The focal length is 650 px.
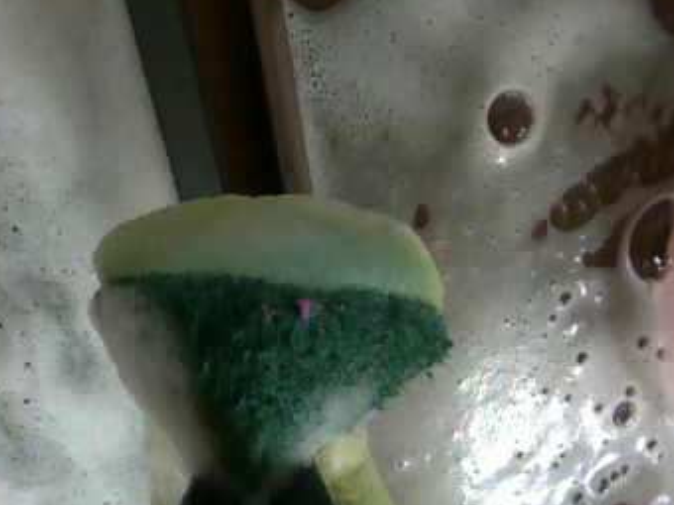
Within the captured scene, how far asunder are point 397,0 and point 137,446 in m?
0.143

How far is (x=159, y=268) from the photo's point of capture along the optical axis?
0.093 m

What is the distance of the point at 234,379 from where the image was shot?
8.8 cm

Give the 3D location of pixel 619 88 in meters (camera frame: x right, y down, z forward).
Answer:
(0.086, -0.051, 0.208)

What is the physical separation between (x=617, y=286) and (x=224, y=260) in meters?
0.172

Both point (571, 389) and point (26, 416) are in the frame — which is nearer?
point (26, 416)

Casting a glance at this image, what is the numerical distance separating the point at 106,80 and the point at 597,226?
157mm

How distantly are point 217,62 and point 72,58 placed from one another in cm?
3.6

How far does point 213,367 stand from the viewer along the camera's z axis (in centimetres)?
8.8

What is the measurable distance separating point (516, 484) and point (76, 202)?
0.565 ft

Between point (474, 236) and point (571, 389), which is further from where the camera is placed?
point (571, 389)

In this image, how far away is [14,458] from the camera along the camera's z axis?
16.5 cm

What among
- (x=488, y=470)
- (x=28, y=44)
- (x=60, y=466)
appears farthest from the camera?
(x=488, y=470)

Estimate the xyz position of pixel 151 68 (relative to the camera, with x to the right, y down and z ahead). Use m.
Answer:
(-0.046, -0.046, 0.156)

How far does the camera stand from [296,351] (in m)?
0.090

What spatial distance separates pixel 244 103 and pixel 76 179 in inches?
1.88

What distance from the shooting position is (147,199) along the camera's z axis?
163mm

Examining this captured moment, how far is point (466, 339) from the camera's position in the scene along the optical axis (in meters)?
0.208

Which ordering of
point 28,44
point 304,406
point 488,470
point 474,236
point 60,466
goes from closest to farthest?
point 304,406, point 28,44, point 60,466, point 474,236, point 488,470

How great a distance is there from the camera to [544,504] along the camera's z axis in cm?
23.5

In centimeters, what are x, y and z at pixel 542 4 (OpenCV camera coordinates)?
(5.9, -7.2, 19.3)

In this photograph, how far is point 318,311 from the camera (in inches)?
3.63

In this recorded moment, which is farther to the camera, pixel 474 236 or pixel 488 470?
pixel 488 470
